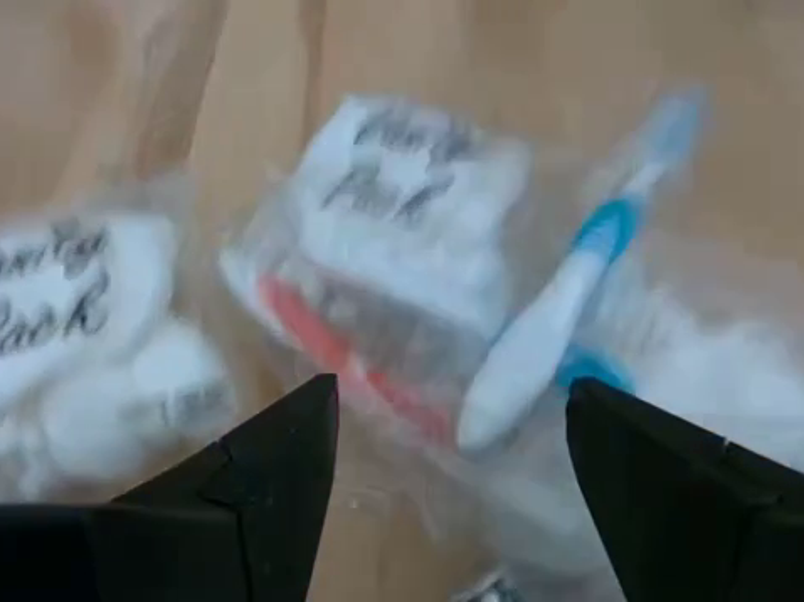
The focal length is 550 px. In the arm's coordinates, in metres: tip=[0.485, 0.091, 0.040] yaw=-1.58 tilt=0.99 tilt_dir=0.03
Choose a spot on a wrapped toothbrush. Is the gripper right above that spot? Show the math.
Wrapped toothbrush: pixel (579, 300)
Where the gripper would land: (447, 450)
Gap right in the image ≈ 0.030 m
Gap up in the image ≈ 0.022 m
Image right, in the arm's axes = (cos(yaw), sin(yaw)) = (cos(-1.58), sin(-1.58)) = (-0.009, -1.000)
Image up, in the arm's axes = (-sin(yaw), cos(yaw)) = (1.000, -0.009)
Move = gap right * image right + gap up * image up = 0.030 * (-0.009, -1.000) + 0.022 * (1.000, -0.009) = (0.022, -0.030) m
New position = tip + move = (0.485, 0.091) + (0.022, -0.030) = (0.507, 0.061) m
Distance to move = sqrt(0.022^2 + (-0.030)^2) = 0.037 m
Lined up (within 0.02 m)? 0.037 >= 0.02, so no
